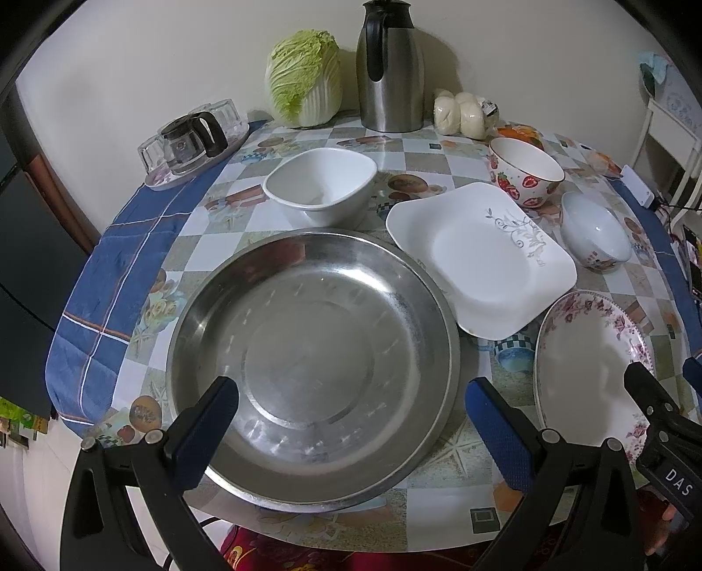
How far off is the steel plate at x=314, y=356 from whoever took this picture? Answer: approximately 219 mm
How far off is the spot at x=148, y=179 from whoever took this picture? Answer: approximately 447 mm
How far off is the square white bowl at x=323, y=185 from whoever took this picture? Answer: approximately 317 mm
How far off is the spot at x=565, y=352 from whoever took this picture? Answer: approximately 186 mm
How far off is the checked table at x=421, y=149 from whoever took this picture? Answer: approximately 377 mm
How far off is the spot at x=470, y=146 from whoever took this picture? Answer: approximately 384 mm
